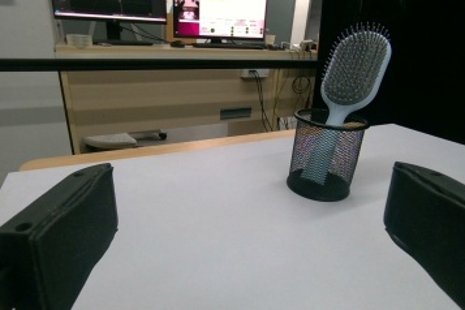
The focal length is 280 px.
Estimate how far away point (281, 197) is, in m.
0.357
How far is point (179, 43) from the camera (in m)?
1.515
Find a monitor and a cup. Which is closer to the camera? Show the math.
Monitor: at (214, 20), depth ≈ 173.4 cm
Cup: at (319, 137), depth ≈ 32.4 cm
Compare the depths: 32.4 < 173.4
Answer: cup
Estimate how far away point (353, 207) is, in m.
0.340
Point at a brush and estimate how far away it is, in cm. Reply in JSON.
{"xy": [361, 52], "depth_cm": 36.0}
